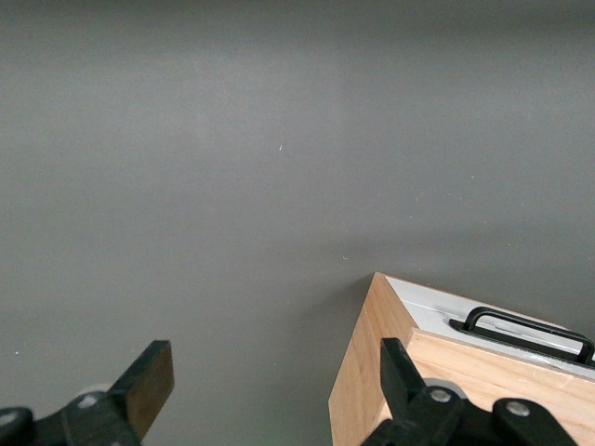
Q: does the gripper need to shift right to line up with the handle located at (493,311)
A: Yes.
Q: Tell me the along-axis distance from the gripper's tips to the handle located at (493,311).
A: 0.267 meters.
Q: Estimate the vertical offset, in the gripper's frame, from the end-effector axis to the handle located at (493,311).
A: 0.065 meters down.
